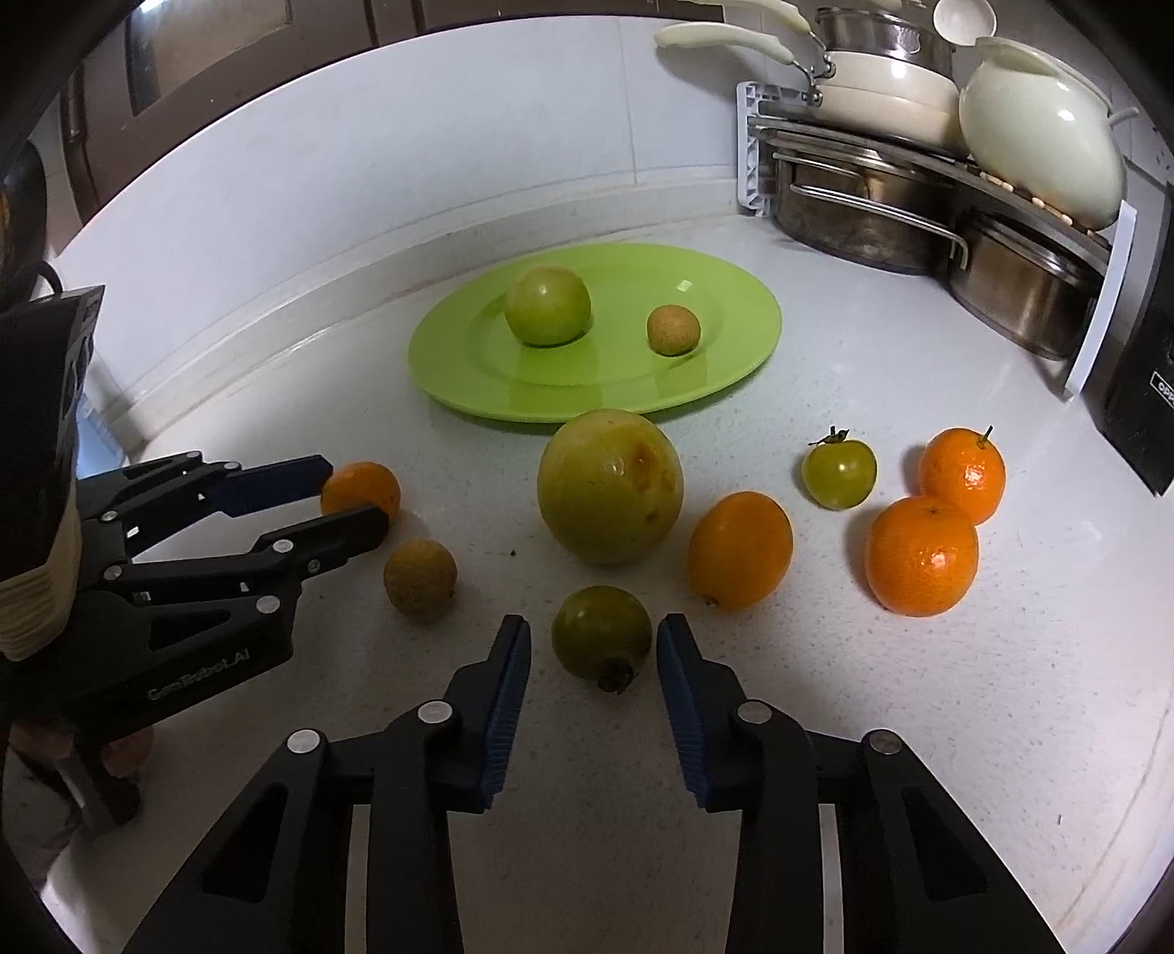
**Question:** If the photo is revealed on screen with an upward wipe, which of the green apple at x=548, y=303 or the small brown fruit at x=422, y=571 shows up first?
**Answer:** the small brown fruit

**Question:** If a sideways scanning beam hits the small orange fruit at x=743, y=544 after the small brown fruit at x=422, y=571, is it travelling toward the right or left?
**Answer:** right

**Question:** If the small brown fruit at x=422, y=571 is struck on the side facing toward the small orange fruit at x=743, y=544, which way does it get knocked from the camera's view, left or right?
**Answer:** left

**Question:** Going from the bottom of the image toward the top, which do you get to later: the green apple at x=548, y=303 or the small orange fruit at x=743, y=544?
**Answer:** the green apple

